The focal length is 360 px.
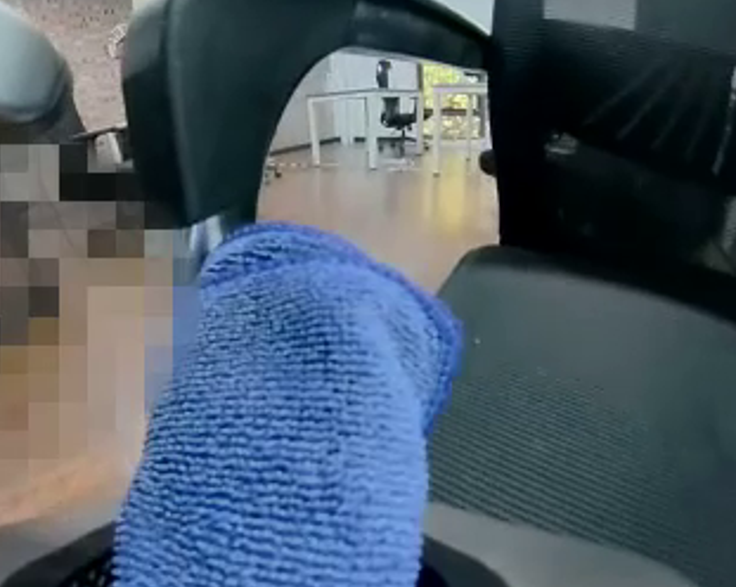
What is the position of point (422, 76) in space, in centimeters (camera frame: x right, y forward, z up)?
(86.9, 467.9, 292.4)

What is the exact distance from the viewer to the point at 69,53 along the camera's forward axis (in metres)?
2.218

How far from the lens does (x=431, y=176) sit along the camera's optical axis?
3097 mm

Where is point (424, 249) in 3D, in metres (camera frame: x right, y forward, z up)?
(0.250, 1.611, 0.190)

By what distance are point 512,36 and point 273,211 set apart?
6.735 feet

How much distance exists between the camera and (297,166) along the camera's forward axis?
3.708m

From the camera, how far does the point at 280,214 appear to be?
2.127 meters

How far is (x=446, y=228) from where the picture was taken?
6.140 feet

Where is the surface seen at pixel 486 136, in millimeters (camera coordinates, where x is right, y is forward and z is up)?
(1598, 4624, 2009)

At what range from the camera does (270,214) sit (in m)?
2.133

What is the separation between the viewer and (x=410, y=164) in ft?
11.602

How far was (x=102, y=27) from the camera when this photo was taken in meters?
2.398

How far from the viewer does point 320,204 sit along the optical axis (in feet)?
7.518
